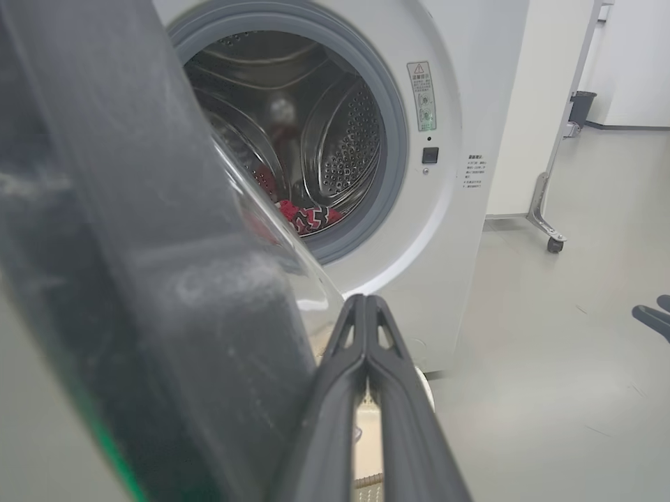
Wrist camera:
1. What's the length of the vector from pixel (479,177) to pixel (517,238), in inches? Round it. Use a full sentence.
The distance separating pixel (479,177) and pixel (517,238) is roughly 33 inches.
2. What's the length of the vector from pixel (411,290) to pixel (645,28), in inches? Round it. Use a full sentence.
The distance separating pixel (411,290) and pixel (645,28) is roughly 119 inches.
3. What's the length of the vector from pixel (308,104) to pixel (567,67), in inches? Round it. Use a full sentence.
The distance separating pixel (308,104) and pixel (567,67) is roughly 31 inches.
